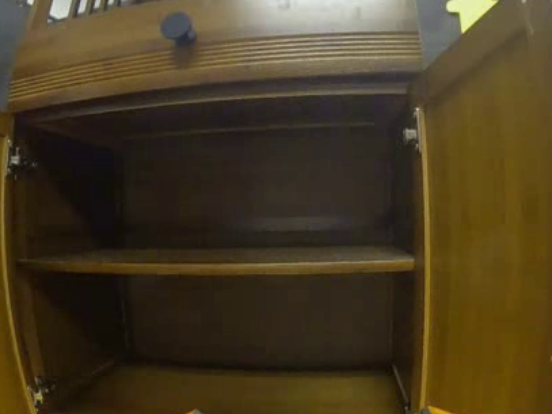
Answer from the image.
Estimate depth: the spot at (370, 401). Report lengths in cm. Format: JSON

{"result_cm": 60.2}

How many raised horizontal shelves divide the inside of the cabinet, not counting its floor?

There is one shelf dividing the inside.

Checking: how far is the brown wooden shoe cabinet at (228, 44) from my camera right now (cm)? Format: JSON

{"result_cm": 48.4}

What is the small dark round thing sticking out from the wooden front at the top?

A knob

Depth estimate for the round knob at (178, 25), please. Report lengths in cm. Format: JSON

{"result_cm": 45.2}

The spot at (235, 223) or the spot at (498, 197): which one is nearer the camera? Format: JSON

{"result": "spot at (498, 197)"}

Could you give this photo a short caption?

Empty wooden cabinet with open doors

